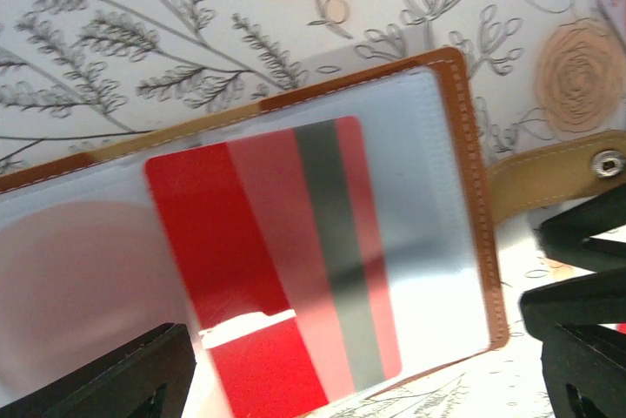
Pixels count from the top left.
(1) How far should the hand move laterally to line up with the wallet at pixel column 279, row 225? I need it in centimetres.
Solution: left 2.4
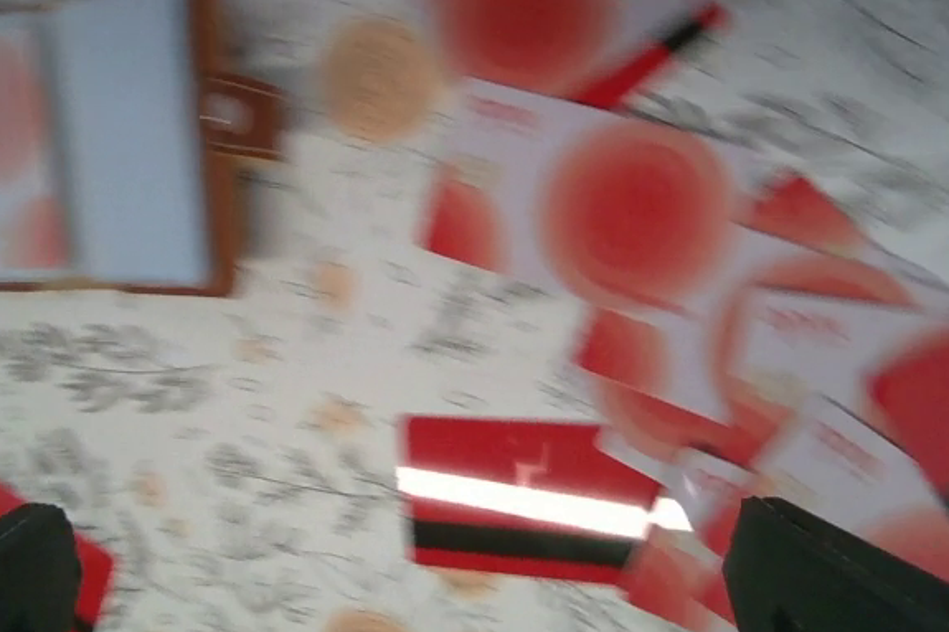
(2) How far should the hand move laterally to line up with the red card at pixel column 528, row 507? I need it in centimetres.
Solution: right 3.9
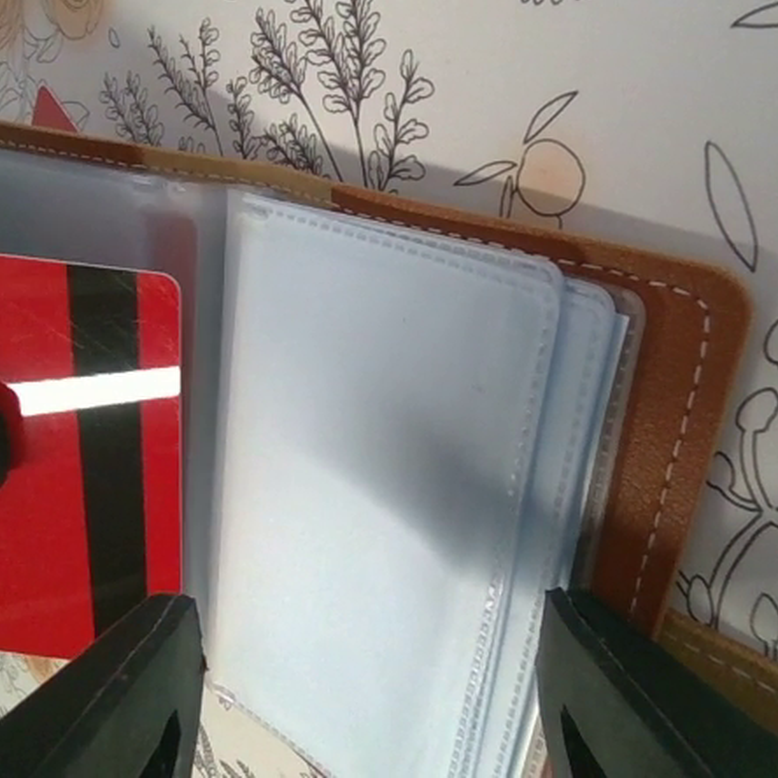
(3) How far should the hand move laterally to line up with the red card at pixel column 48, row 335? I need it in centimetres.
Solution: left 5.5
